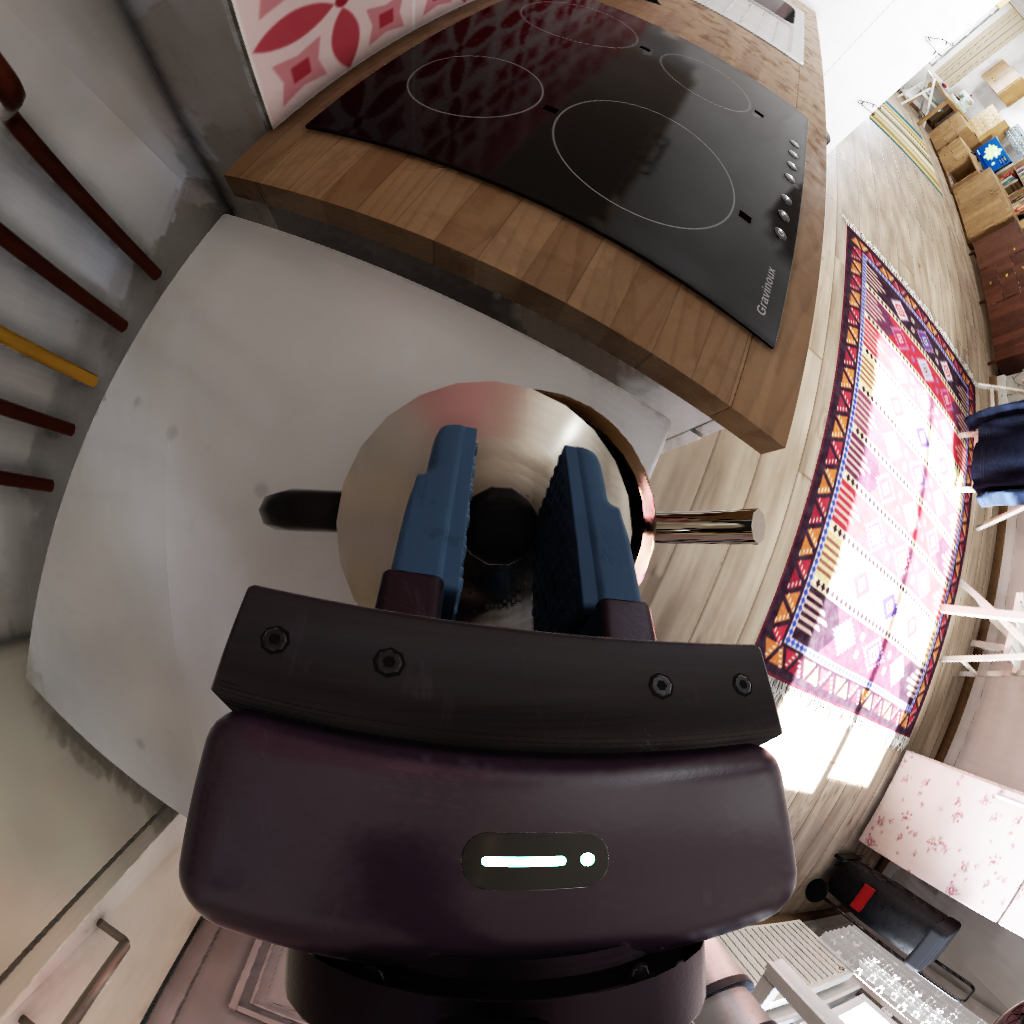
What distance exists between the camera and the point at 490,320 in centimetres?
36.6

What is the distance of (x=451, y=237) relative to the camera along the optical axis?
0.31 meters

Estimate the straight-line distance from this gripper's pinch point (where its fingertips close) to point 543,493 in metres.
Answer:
0.03

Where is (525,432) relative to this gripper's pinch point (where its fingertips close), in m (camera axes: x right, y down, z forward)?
(0.006, -0.021, 0.028)

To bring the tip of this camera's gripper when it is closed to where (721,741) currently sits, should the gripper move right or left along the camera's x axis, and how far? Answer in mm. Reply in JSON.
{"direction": "right", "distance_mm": 36}

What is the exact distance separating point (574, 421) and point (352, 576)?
0.10 meters

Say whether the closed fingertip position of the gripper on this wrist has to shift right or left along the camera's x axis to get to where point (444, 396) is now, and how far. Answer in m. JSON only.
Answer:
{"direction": "left", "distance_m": 0.024}

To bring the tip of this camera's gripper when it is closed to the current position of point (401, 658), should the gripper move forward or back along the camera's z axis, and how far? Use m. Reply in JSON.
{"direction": "back", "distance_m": 0.071}

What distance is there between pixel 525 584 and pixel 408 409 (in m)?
0.08

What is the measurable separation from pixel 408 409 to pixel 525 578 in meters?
0.08

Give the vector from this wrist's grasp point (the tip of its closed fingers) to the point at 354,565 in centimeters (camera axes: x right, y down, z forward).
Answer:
(-5.6, 2.8, 2.3)

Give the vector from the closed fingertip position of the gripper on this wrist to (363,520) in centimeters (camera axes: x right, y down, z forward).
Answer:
(-5.2, 1.1, 2.2)

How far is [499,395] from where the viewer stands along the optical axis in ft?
0.54

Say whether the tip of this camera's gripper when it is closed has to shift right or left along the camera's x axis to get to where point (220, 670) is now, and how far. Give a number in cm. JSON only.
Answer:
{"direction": "left", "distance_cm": 4.1}

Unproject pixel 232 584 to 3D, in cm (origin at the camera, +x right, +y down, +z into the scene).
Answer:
(-23.8, 6.2, 32.0)

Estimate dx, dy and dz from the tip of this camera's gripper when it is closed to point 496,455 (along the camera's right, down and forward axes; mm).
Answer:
(-4, -12, 22)

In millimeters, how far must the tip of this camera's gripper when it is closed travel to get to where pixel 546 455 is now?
32

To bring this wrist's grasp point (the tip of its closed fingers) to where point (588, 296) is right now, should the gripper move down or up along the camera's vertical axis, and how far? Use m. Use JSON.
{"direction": "up", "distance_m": 0.166}

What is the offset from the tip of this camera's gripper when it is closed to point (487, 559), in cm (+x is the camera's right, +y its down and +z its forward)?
(-0.6, 2.2, -0.1)

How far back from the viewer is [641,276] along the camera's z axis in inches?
13.11
